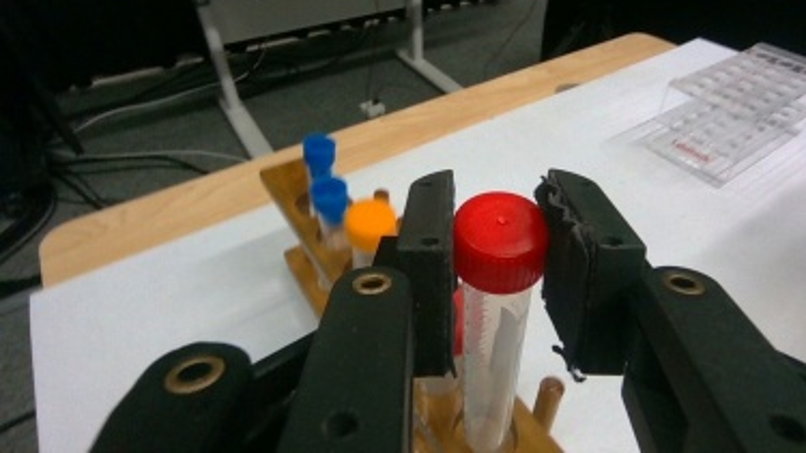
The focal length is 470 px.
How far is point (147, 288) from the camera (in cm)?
31.5
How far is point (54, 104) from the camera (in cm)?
120.7
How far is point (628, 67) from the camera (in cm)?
60.4
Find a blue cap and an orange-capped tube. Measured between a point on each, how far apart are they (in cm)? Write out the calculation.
Blue cap: at (327, 187), depth ≈ 21.2 cm
Orange-capped tube: at (370, 213), depth ≈ 19.2 cm
Difference in the image plane ≈ 2.6 cm
Depth difference = 21.2 − 19.2 = 2.0 cm
Straight-line distance = √(difference in the image plane² + depth difference²) = √(2.6² + 2.0²) = 3.3 cm
